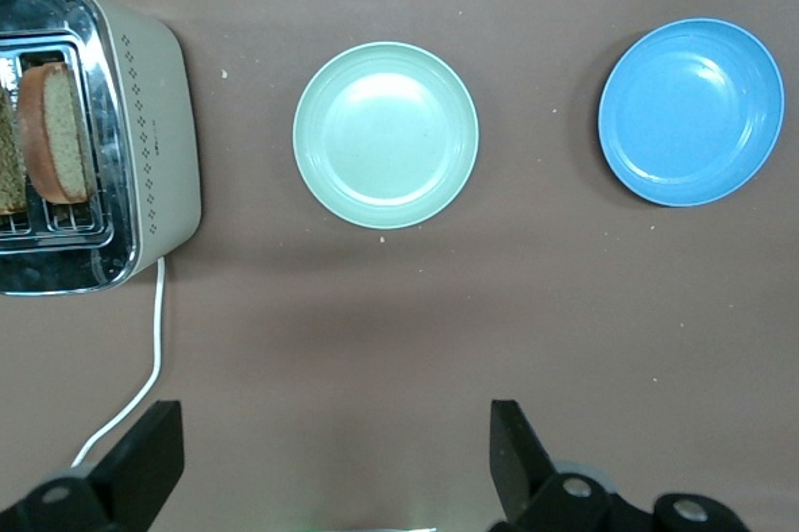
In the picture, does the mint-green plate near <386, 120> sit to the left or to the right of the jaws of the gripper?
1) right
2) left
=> 1
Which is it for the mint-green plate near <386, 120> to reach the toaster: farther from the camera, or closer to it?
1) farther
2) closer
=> 2
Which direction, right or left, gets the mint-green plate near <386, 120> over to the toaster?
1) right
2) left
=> 2
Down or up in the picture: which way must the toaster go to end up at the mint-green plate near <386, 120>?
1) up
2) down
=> 2
